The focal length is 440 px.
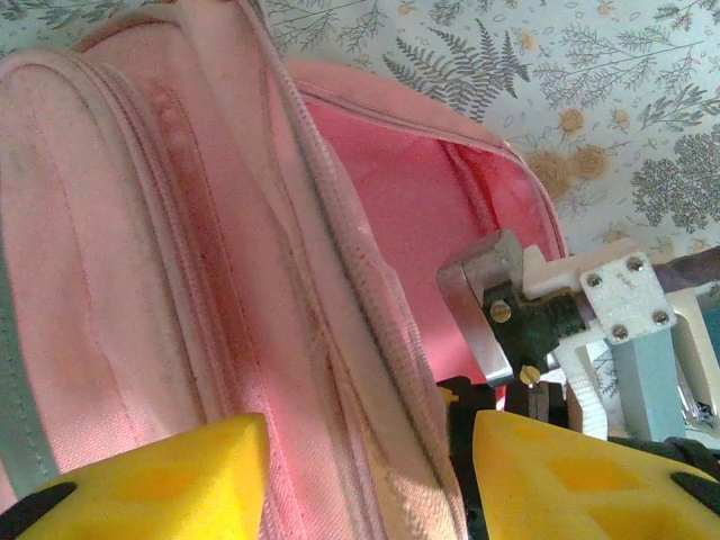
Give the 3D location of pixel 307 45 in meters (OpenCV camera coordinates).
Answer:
(-0.047, -0.190, 0.368)

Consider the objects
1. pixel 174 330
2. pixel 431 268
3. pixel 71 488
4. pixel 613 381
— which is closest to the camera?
pixel 71 488

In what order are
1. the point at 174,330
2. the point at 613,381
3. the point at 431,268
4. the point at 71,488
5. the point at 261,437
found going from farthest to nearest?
the point at 613,381 → the point at 431,268 → the point at 174,330 → the point at 261,437 → the point at 71,488

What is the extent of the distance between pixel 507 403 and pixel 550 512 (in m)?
0.110

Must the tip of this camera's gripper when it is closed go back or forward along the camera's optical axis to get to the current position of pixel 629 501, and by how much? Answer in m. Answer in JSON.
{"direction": "back", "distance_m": 0.035}

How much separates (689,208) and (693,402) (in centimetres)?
16.5

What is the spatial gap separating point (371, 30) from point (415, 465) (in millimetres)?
371

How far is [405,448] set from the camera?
0.094m

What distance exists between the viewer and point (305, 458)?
4.11 inches

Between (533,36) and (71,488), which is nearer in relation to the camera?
(71,488)

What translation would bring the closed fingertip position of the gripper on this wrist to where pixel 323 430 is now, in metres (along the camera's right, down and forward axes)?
(-0.011, 0.003, 0.009)

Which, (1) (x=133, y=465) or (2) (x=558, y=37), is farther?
(2) (x=558, y=37)

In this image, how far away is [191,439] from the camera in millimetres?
78

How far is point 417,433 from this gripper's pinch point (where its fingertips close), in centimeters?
1.0

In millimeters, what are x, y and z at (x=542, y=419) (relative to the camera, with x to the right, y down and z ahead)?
(63, 52, 154)

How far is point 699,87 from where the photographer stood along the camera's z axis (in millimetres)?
385

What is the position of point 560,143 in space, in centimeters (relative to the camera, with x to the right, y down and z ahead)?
(16.9, -10.9, 37.4)

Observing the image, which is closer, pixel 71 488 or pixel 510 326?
pixel 71 488

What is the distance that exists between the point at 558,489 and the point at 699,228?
0.415 m

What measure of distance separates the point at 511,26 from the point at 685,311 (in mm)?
285

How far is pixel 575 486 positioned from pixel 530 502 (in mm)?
11

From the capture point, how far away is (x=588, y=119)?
377 millimetres

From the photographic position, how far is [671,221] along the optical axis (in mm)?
375

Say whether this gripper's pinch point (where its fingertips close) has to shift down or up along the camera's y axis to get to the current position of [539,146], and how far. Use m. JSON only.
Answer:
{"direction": "up", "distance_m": 0.140}

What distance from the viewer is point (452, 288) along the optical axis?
0.405 feet

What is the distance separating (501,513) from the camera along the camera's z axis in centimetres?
7.8

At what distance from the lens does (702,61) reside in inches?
15.21
